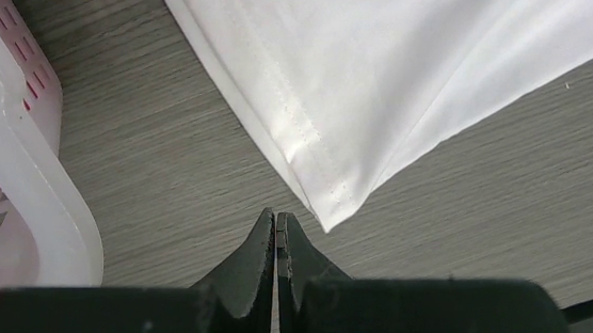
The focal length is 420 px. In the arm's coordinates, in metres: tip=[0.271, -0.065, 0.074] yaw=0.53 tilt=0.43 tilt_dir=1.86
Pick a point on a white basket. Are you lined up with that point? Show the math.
White basket: at (32, 236)
Where the gripper would land: (265, 148)
Gap right in the picture ≈ -0.060 m
Gap up in the picture ≈ 0.026 m, ignoring height (the point only appears below the landing spot because of the viewpoint)
Picture right, in the arm's axes = (cos(yaw), sin(yaw)) = (cos(0.53), sin(0.53)) = (0.863, 0.506)
Picture up, in the arm's axes = (-sin(yaw), cos(yaw)) = (-0.506, 0.863)
Move = gap right × picture right + gap up × picture up = -0.060 × (0.863, 0.506) + 0.026 × (-0.506, 0.863) = (-0.065, -0.008) m
New position = tip + move = (0.271, -0.065) + (-0.065, -0.008) = (0.206, -0.073) m
Distance to move = √((-0.065)² + (-0.008)²) = 0.065 m
Lined up (within 0.02 m)? 0.065 ≥ 0.02, so no
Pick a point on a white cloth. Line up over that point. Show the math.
White cloth: at (358, 35)
Where the gripper would land: (265, 148)
Gap right in the picture ≈ 0.041 m
Gap up in the picture ≈ 0.052 m
Picture right, in the arm's axes = (cos(yaw), sin(yaw)) = (cos(0.53), sin(0.53)) = (0.863, 0.506)
Picture up, in the arm's axes = (-sin(yaw), cos(yaw)) = (-0.506, 0.863)
Move = gap right × picture right + gap up × picture up = 0.041 × (0.863, 0.506) + 0.052 × (-0.506, 0.863) = (0.009, 0.066) m
New position = tip + move = (0.271, -0.065) + (0.009, 0.066) = (0.280, 0.001) m
Distance to move = √(0.009² + 0.066²) = 0.067 m
Lined up already (within 0.02 m)? 0.067 ≥ 0.02, so no
